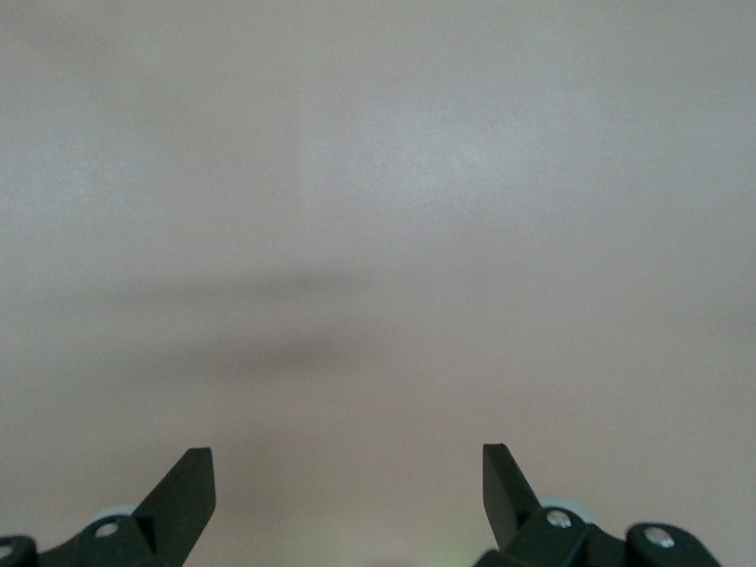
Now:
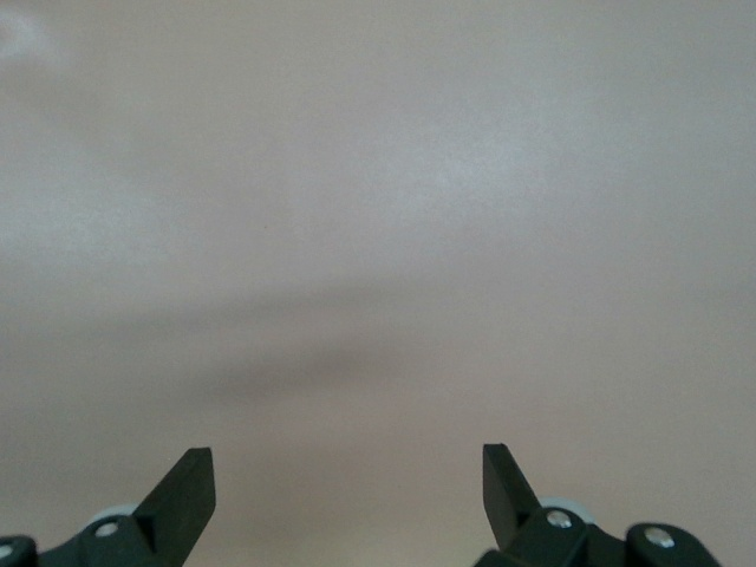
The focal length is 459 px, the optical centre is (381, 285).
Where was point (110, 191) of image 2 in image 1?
[113, 143]
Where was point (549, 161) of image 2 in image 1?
[560, 154]
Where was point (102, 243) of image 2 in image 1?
[100, 196]
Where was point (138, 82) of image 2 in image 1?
[152, 30]
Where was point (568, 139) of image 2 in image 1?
[580, 134]
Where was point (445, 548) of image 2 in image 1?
[426, 525]
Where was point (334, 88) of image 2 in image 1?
[356, 59]
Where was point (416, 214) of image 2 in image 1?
[427, 194]
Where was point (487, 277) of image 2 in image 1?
[490, 262]
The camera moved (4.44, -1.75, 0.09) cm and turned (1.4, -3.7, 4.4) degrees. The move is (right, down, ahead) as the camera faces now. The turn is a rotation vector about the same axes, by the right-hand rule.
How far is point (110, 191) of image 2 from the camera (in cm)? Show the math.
Match in image 1: (113, 143)
Lens distortion: small
Corrected for the turn = (113, 143) rotated by (-1.4, 3.7, -4.4) degrees = (144, 179)
Disparity in x = 144 - 110 = 34 px
Pixels from centre = 144 - 381 = -237 px
Depth = (focal length * move right - pixels from centre * move ahead) / disparity = (459 * 4.44 - (-237) * 0.09) / 34 = (2037.96 - (-21.33)) / 34 = 2059.29 / 34 = 60.6 cm
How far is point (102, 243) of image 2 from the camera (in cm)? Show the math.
Match in image 1: (100, 196)
Lens distortion: small
Corrected for the turn = (100, 196) rotated by (-1.4, 3.7, -4.4) degrees = (135, 230)
Disparity in x = 135 - 102 = 33 px
Pixels from centre = 135 - 381 = -246 px
Depth = (focal length * move right - pixels from centre * move ahead) / disparity = (459 * 4.44 - (-246) * 0.09) / 33 = (2037.96 - (-22.14)) / 33 = 2060.1 / 33 = 62.4 cm
